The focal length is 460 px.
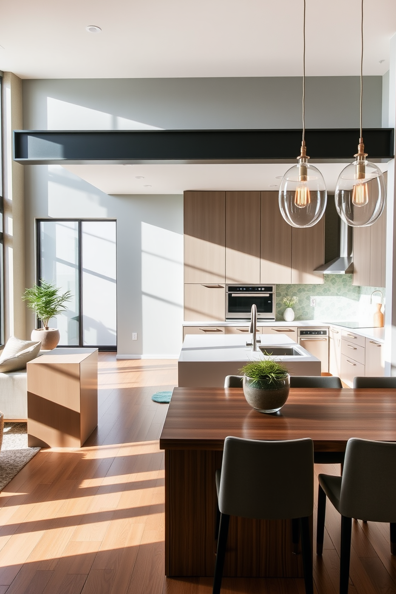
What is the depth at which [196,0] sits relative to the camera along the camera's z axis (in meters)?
3.74

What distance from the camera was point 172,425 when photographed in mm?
2134

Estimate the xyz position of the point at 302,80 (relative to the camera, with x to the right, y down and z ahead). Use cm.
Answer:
(118, -245, 524)

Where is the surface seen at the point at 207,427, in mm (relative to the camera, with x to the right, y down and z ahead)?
(45, 595, 2114)

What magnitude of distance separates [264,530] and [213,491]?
12.6 inches

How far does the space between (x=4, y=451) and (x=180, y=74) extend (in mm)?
4128

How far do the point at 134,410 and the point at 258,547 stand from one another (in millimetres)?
2960

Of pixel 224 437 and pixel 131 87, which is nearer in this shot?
pixel 224 437

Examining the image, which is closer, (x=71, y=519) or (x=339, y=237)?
(x=71, y=519)

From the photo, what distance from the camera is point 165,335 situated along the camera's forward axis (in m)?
7.83

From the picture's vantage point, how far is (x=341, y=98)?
4.98 meters

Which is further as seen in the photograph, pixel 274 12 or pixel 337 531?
pixel 274 12

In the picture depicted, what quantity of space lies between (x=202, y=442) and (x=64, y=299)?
4.50m

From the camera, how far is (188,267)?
23.2ft

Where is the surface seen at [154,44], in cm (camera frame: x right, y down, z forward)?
(-42, -242, 447)

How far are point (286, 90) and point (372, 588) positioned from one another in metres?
4.60

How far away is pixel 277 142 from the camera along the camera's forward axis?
459 cm

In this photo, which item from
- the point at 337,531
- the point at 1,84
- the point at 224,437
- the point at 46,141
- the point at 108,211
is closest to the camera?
the point at 224,437

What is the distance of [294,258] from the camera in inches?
279

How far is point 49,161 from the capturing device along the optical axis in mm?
4697

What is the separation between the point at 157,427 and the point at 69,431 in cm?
89

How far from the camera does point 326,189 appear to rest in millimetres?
2148

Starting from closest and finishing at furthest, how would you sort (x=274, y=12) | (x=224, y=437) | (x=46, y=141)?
(x=224, y=437)
(x=274, y=12)
(x=46, y=141)
